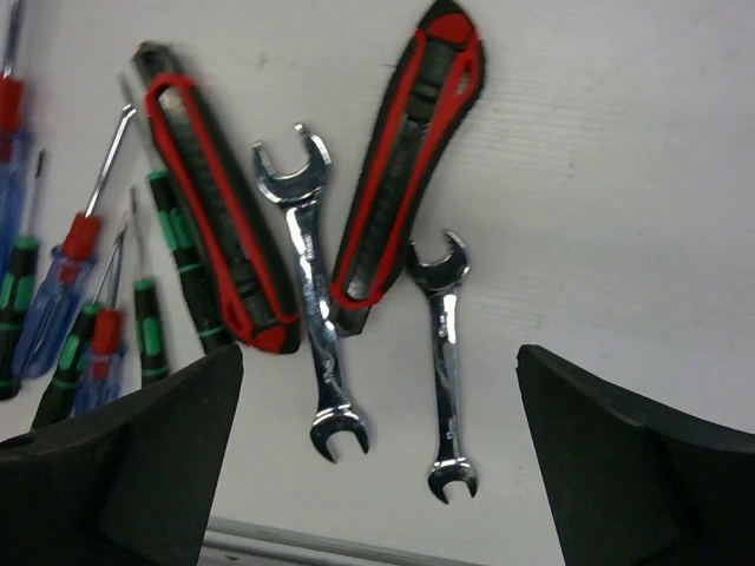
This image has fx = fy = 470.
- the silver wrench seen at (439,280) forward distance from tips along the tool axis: 77mm
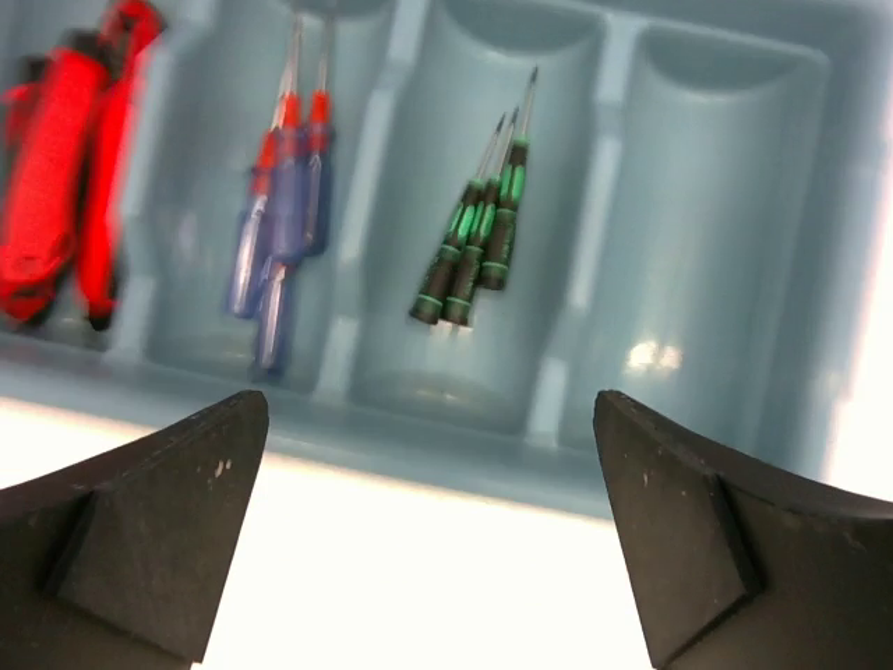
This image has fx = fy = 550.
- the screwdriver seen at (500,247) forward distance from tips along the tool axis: 175mm
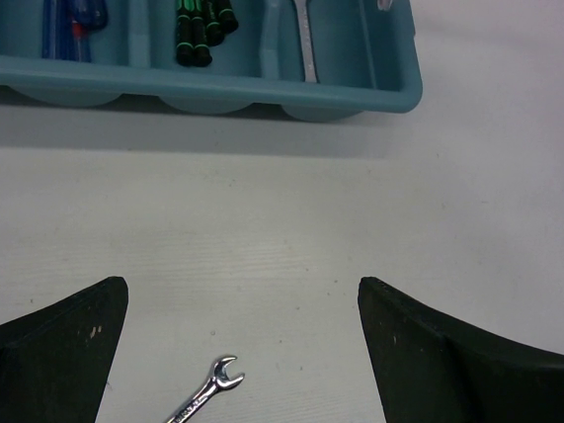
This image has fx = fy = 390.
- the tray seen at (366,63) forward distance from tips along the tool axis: 321mm
